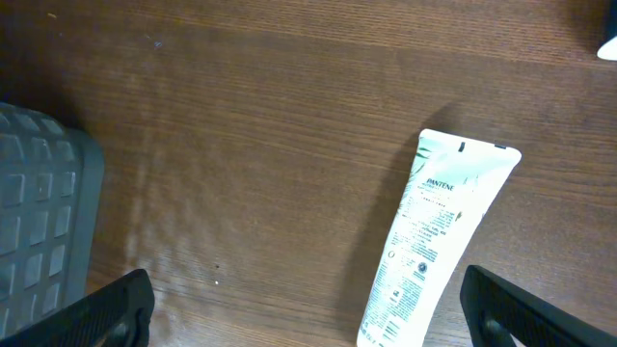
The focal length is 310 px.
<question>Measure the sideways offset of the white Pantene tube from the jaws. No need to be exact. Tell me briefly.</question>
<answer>From here, 113mm to the right.</answer>
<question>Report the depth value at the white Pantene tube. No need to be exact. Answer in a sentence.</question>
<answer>It's roughly 231mm from the lens.</answer>
